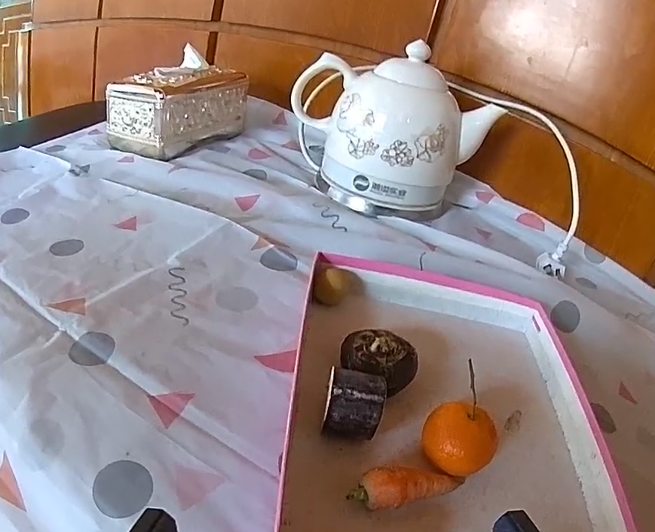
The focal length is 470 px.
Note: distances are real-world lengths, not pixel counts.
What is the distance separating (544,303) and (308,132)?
36.9 centimetres

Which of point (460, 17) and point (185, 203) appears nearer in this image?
point (185, 203)

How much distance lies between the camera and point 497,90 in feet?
1.788

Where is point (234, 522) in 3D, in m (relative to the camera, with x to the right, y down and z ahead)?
(-0.044, 0.114, 0.184)

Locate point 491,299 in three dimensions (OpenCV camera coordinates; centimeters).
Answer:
(13.0, 2.3, 35.5)

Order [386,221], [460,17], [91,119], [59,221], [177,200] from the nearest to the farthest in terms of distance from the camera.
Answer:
[59,221] → [177,200] → [386,221] → [460,17] → [91,119]

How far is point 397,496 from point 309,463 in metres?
0.049

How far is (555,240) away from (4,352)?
1.895 feet

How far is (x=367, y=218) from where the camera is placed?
479 millimetres

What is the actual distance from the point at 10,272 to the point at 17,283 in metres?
0.022

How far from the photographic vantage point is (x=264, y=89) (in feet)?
2.407

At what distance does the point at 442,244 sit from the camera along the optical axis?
1.497 ft

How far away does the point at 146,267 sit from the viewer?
0.349 metres

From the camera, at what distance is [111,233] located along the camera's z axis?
1.265ft

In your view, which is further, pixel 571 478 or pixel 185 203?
pixel 185 203

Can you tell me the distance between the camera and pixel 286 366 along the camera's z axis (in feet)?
0.920

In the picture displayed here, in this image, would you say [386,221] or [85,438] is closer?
[85,438]

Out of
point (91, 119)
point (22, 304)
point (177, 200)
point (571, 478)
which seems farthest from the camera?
point (91, 119)

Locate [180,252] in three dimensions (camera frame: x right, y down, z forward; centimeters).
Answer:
(-12.1, -1.5, 37.4)

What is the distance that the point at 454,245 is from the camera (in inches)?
17.78

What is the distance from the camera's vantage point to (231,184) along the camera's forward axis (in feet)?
1.625

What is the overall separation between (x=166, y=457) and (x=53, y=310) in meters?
0.152

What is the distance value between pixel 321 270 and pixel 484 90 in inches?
15.28
